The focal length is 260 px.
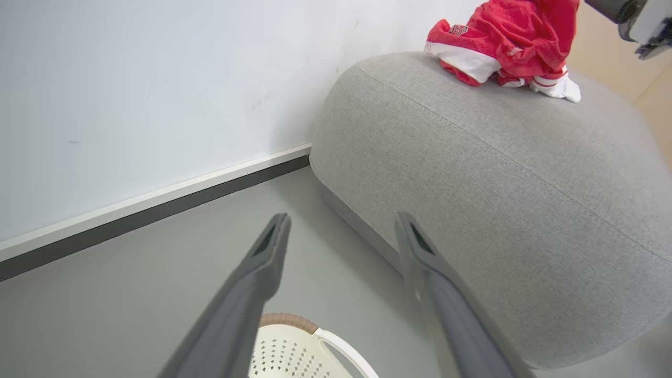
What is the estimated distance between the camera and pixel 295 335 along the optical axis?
0.950 ft

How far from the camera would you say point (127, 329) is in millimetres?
360

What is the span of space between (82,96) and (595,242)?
24.61 inches

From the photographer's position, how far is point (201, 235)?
49.8cm

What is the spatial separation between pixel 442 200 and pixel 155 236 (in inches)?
19.88

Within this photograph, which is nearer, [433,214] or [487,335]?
[487,335]

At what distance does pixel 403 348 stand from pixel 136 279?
0.463 m

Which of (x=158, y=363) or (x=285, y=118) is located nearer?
(x=158, y=363)

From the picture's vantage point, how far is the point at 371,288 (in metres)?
0.505

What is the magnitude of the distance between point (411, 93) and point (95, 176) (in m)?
0.487

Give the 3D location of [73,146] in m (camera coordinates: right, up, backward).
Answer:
(-0.355, 0.074, -0.329)

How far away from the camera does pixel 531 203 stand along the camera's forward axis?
0.290 m

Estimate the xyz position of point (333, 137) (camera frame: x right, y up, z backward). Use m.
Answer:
(-0.005, 0.112, -0.455)

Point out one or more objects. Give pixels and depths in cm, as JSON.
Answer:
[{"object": "seat", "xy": [472, 184], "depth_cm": 32.0}, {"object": "dark baseboard", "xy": [157, 209], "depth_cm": 47.8}, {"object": "basket", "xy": [293, 347], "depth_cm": 30.7}]

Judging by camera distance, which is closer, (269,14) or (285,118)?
(269,14)

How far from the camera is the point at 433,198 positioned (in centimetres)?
35.6

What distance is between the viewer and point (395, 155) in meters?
0.378

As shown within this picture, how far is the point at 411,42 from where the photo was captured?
699mm
